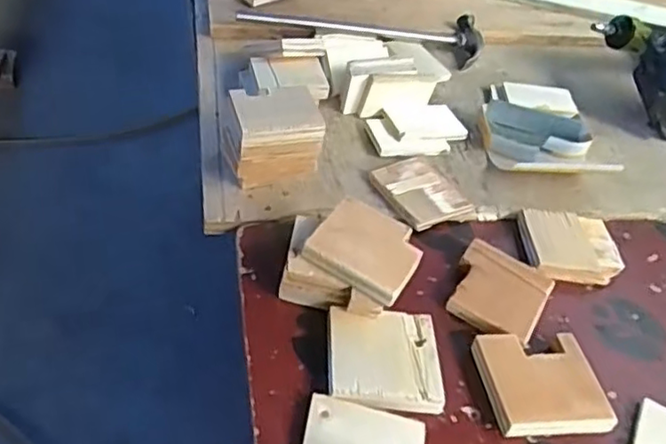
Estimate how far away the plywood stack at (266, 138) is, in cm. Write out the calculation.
Opposite edges: (221, 132), (325, 132)
Actual size ≈ 11.9 cm
Size in the image = 325 − 221 = 104 px
Focal length ≈ 640 px
Depth = focal length × actual size / size in the image = 640 × 11.9 / 104 = 73.2 cm
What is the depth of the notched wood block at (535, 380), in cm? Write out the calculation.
Opposite edges: (475, 336), (615, 426)
Actual size ≈ 14.2 cm
Size in the image = √((615 − 475)² + (426 − 336)²) = 166 px
Depth = focal length × actual size / size in the image = 640 × 14.2 / 166 = 54.7 cm
